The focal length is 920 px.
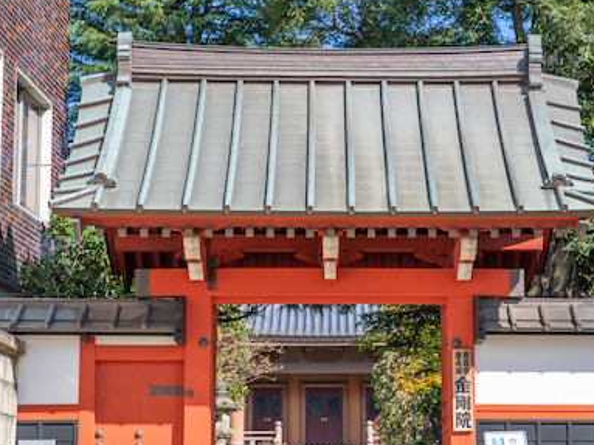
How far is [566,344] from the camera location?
11371mm

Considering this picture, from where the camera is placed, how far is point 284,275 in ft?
37.8

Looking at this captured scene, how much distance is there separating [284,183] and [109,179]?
1.95m

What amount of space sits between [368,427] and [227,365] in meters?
8.23

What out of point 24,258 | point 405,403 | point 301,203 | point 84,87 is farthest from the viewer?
point 405,403

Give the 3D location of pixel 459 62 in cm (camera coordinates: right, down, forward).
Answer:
(219, -215, 1235)

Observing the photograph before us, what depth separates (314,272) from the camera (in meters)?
11.5

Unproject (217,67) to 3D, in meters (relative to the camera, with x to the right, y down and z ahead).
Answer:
(-1.04, -2.06, 12.37)

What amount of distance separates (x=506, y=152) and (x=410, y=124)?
1.32 meters

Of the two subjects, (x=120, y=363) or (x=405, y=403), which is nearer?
(x=120, y=363)

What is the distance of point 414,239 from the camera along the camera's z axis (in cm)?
1129

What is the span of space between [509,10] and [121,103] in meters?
8.81

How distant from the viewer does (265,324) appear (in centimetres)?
3042

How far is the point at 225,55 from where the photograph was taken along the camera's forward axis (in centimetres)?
1240

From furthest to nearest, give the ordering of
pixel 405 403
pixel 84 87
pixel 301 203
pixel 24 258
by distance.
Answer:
pixel 405 403
pixel 24 258
pixel 84 87
pixel 301 203

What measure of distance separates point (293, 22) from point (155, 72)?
5.61 metres

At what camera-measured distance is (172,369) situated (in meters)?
11.7

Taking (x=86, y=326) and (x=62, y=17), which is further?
(x=62, y=17)

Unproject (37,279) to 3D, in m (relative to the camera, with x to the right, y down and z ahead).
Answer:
(-3.84, 0.86, 13.95)

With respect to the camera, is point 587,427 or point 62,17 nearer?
point 587,427

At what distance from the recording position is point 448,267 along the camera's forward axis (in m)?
11.5

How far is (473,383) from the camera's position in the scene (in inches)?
442

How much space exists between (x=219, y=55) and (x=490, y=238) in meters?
4.35
